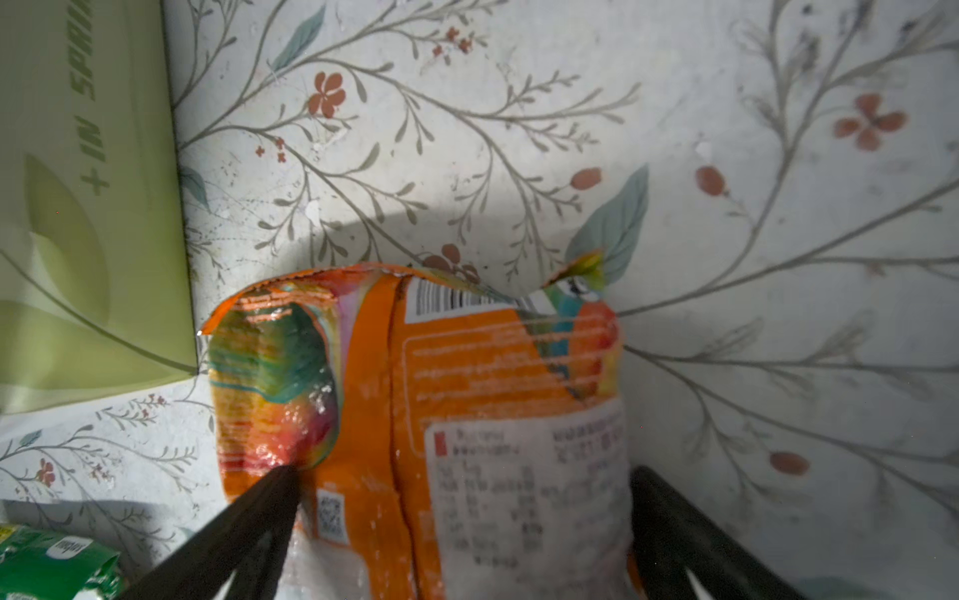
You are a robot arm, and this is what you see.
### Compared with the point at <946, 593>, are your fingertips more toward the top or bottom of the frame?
The fingertips are nearer the top of the frame than the point at <946, 593>.

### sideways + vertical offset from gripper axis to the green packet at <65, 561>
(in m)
The alignment correction needed for the green packet at <65, 561> in the tool frame is 0.173m to the left and 0.078m down.

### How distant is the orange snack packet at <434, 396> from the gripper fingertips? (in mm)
Distance is 36mm.

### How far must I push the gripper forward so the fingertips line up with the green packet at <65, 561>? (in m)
0.022m from the fingertips.

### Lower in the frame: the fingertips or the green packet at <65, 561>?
In the frame, the green packet at <65, 561> appears lower than the fingertips.

